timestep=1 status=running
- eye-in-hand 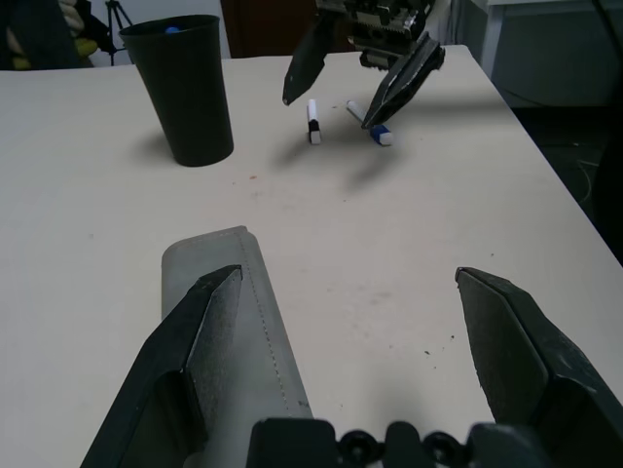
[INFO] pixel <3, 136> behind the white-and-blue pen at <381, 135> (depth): 5 inches.
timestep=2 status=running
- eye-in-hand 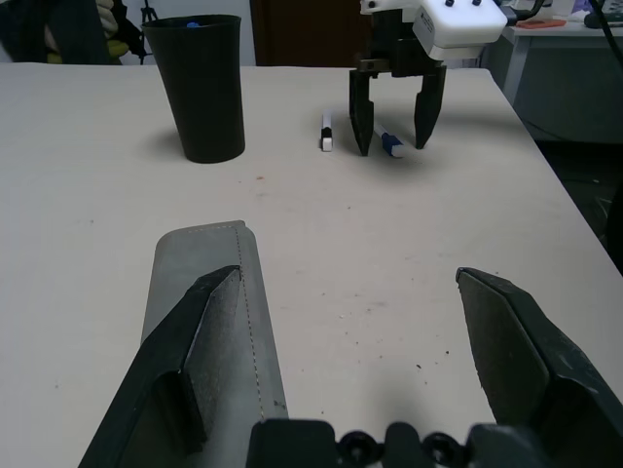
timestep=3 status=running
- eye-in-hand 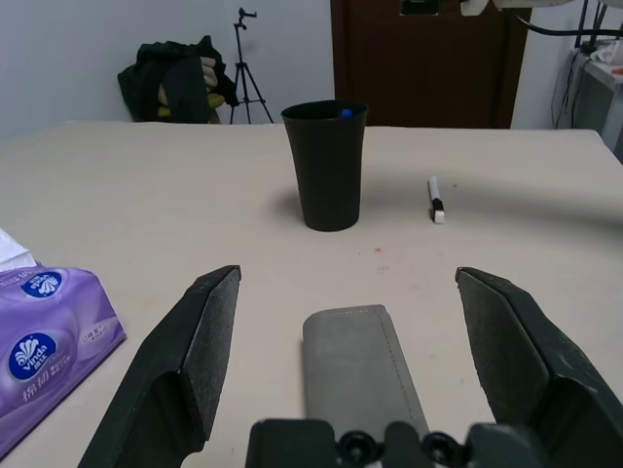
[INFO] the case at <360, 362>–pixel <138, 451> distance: 6 inches.
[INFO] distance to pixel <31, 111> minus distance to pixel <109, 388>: 44 inches.
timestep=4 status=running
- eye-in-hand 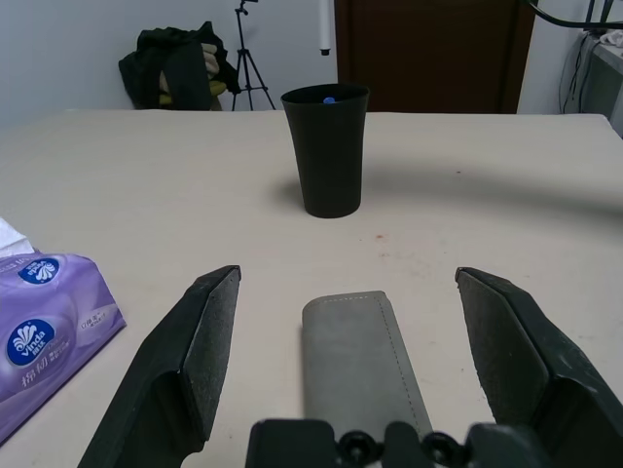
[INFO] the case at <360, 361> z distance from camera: 8 inches.
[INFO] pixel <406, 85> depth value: 83 inches.
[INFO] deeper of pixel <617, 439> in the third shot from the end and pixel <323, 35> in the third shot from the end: Pixel <323, 35> in the third shot from the end.
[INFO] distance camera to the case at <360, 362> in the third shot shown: 8 inches.
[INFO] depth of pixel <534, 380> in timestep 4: 3 inches.
